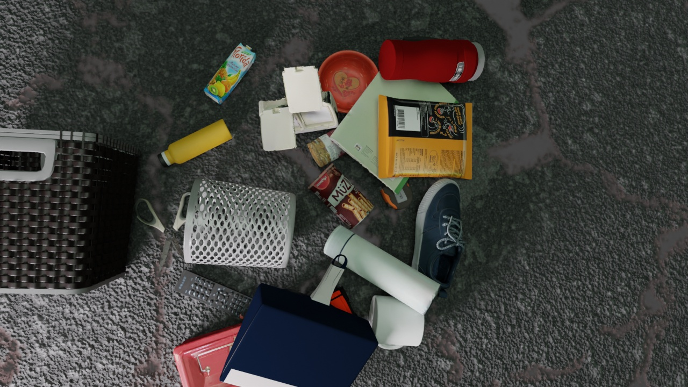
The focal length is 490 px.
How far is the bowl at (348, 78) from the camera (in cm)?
101.1
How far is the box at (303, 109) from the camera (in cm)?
90.1
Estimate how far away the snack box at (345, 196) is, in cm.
98.0
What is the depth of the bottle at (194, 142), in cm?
96.9
